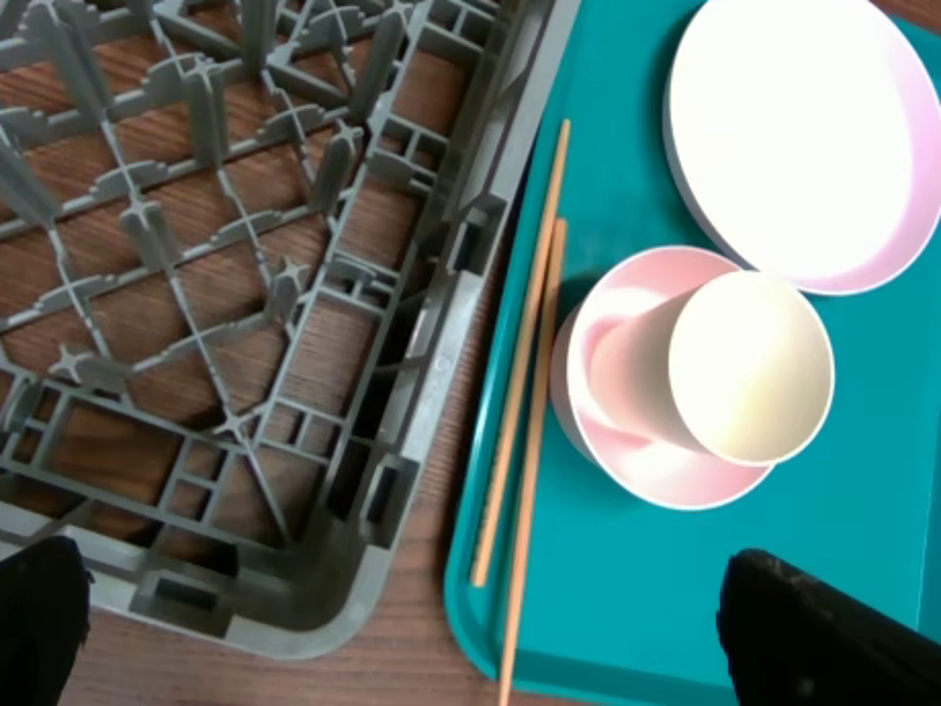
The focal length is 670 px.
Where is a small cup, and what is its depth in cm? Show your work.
Pixel: (712, 375)
Endpoints: (691, 448), (739, 273)
Apparent span = √((739 - 691)² + (448 - 273)²) = 181 px
Actual span ≈ 7.2 cm
Depth = focal length · actual span / apparent span = 670 · 7.2 / 181 = 26.7 cm
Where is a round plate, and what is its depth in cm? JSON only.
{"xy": [807, 146], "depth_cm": 38.1}
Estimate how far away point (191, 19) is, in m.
0.310
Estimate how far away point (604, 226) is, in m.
0.351
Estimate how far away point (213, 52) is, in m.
0.306
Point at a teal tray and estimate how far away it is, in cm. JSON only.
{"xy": [862, 510], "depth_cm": 37.2}
